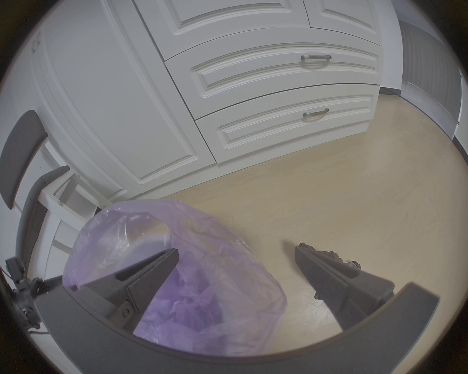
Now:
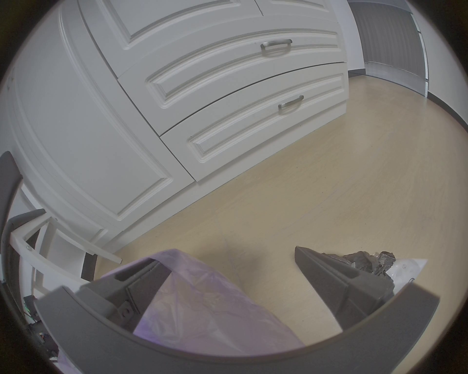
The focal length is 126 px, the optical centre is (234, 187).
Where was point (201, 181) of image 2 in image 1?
[221, 164]
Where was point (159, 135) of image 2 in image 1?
[195, 119]
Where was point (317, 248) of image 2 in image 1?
[303, 241]
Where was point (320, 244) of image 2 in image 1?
[305, 239]
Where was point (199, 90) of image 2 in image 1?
[237, 87]
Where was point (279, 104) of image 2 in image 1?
[305, 113]
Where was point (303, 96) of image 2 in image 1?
[328, 109]
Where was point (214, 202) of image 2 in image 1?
[228, 184]
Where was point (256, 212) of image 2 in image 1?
[262, 201]
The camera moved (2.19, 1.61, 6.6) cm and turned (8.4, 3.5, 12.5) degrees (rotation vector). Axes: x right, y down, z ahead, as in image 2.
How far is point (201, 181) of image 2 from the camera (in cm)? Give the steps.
Match in image 1: (221, 164)
Lens distortion: small
Corrected for the turn = (221, 164) rotated by (-8.4, -3.5, -12.5) degrees = (211, 187)
Parallax in x = 211 - 201 = 10 px
Pixels from centre = 211 - 234 = -23 px
Depth = (focal length × move right - pixels from centre × move ahead) / parallax = (126 × 2.19 - (-23) × 6.6) / 10 = (275.94 - (-151.8)) / 10 = 427.74 / 10 = 42.8 cm
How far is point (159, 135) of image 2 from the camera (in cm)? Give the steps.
Match in image 1: (195, 119)
Lens distortion: too large to triangulate
Depth ≈ 28.1 cm
